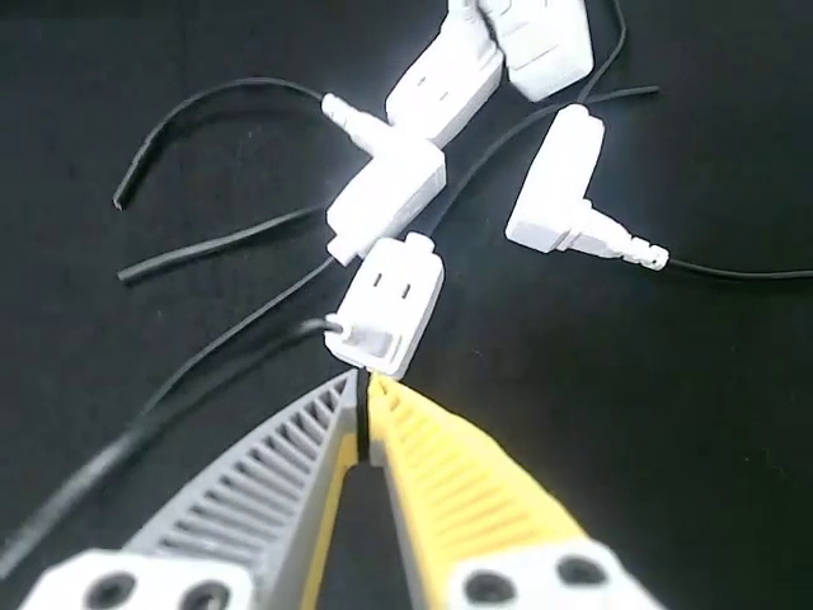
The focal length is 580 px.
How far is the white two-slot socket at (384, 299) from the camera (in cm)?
21.8
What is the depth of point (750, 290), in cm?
21.9
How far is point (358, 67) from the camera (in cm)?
26.5
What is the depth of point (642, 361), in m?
0.21
